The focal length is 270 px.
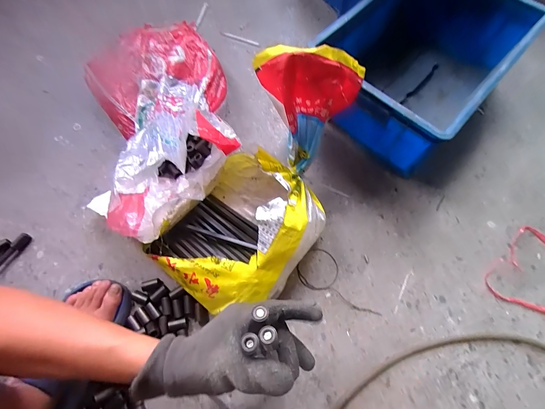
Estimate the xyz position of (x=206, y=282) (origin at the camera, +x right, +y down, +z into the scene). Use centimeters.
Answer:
(-10.2, 12.1, 42.1)

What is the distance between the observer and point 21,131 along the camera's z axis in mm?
653

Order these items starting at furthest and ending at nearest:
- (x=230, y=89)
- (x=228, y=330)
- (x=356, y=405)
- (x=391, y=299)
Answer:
1. (x=230, y=89)
2. (x=391, y=299)
3. (x=356, y=405)
4. (x=228, y=330)

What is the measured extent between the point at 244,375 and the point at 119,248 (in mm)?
389

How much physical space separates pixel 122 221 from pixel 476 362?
615 mm

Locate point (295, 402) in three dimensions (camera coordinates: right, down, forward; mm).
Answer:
(37, 310, 426)

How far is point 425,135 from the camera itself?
45.8cm

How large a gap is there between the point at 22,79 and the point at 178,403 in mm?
867

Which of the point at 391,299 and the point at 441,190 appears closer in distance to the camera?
the point at 391,299

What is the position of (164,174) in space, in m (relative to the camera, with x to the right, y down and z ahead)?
(-0.222, -0.063, 0.558)

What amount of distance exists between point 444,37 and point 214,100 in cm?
56.7

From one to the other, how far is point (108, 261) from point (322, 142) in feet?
1.63

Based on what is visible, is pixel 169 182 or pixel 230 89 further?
pixel 230 89

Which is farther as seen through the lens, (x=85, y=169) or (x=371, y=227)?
(x=85, y=169)

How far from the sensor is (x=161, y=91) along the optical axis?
0.51 meters

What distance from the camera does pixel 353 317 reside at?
1.533 feet

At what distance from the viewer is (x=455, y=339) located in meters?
0.45

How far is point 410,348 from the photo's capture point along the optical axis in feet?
1.46

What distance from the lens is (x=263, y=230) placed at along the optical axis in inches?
16.27

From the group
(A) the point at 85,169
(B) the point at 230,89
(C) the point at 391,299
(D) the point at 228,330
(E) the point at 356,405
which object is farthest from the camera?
(B) the point at 230,89

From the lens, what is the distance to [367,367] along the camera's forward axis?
1.424 ft

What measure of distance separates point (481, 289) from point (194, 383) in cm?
49.6

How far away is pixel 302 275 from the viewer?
0.49 m
